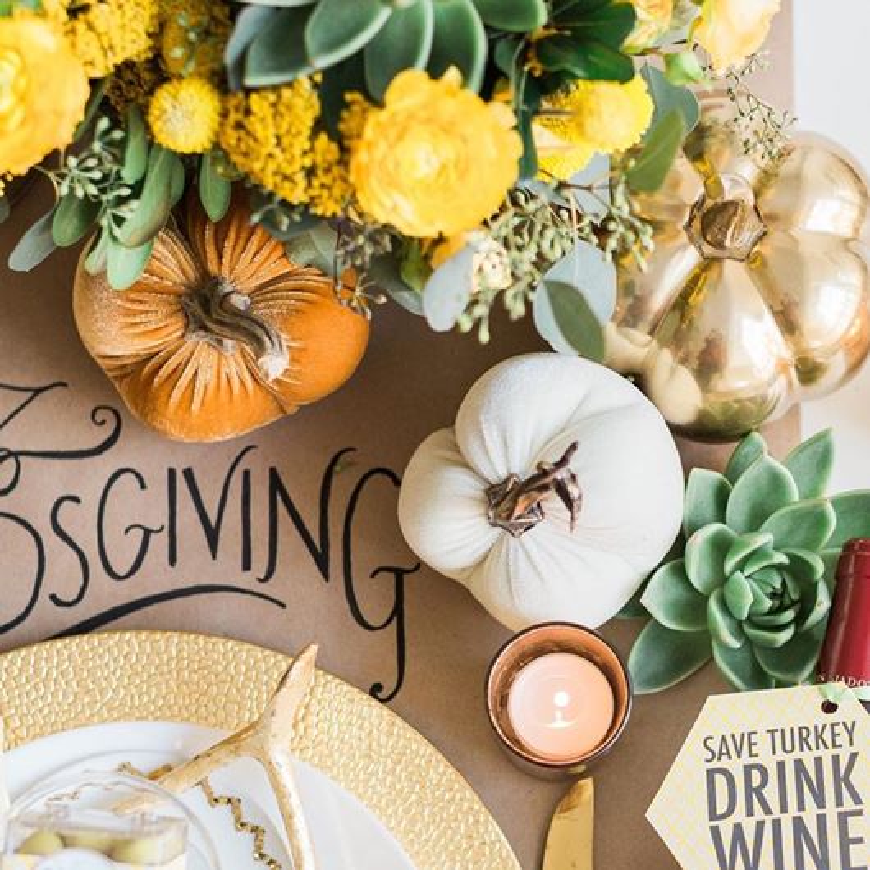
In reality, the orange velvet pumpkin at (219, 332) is 12.4 centimetres wide.
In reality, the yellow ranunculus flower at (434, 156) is 6.0 centimetres wide.
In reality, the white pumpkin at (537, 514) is 11.8 centimetres wide.
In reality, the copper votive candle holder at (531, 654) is 6.3 centimetres wide.
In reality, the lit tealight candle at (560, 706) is 4.7 centimetres wide.
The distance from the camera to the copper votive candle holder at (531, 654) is 92.5 centimetres.
